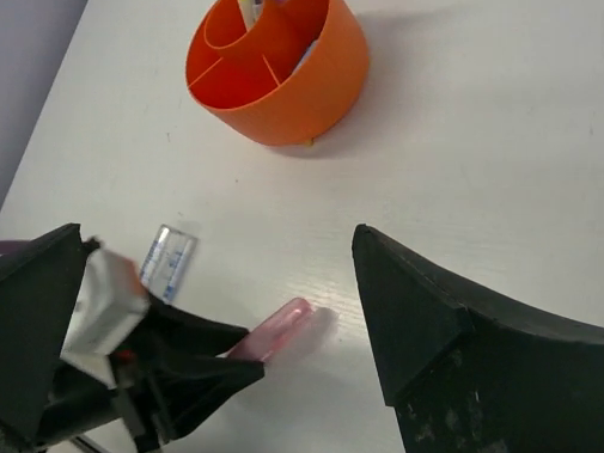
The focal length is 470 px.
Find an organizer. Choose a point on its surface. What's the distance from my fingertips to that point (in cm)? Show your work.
Where the fingertips would meet: pixel (216, 237), depth ≈ 14.9 cm
Organizer: pixel (244, 78), depth ≈ 41.1 cm
Ahead = object depth - fingertip depth = 41.1 - 14.9 = 26.2 cm
Right of the fingertips ≈ 1.4 cm
Down from the fingertips ≈ -10.6 cm
Straight-line distance = √(ahead² + right² + down²) = √(26.2² + 1.4² + (-10.6)²) = 28.3 cm
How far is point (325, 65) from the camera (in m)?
0.352
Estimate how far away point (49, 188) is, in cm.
70.1
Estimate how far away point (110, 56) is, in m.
0.744
